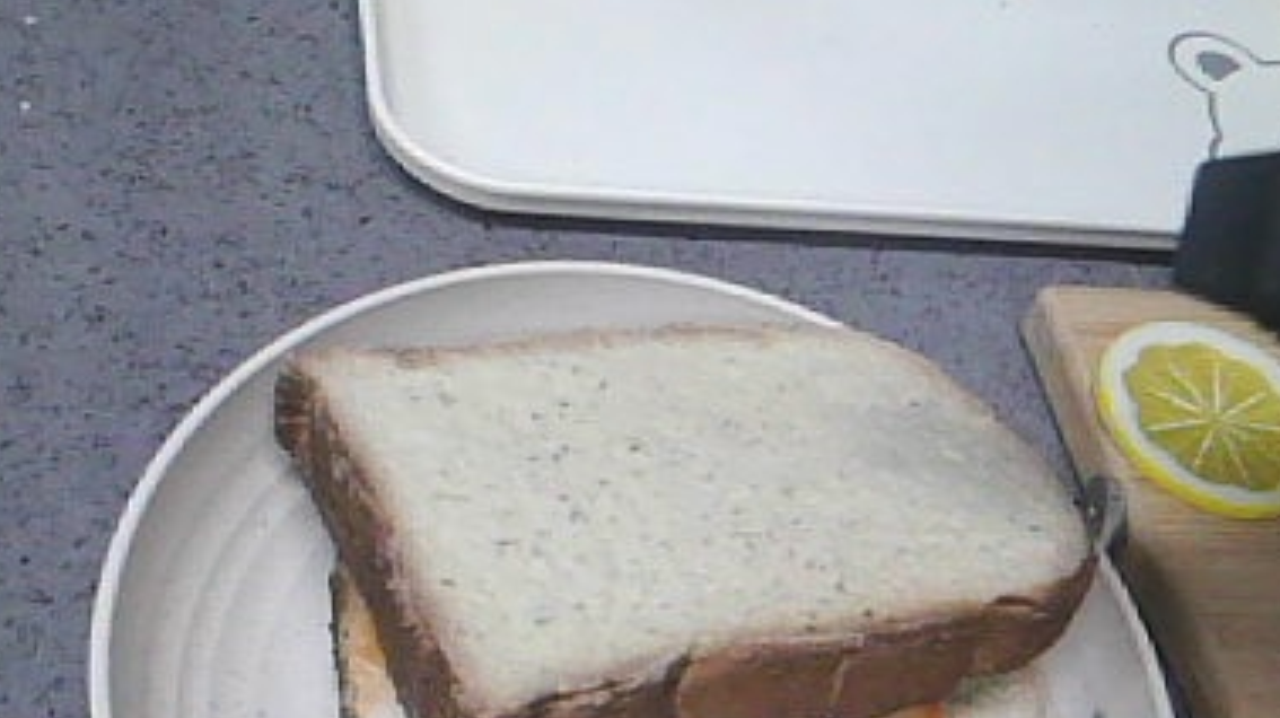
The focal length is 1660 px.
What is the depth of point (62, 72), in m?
0.40
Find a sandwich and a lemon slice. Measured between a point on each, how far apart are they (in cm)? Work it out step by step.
Sandwich: pixel (695, 597), depth ≈ 27.6 cm
Lemon slice: pixel (1200, 404), depth ≈ 39.4 cm
Offset in the image plane ≈ 12.4 cm
Depth offset = 39.4 − 27.6 = 11.8 cm
Total distance = √(offset in the image plane² + depth offset²) = √(12.4² + 11.8²) = 17.1 cm
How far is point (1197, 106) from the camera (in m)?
0.51
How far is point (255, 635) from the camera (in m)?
0.31
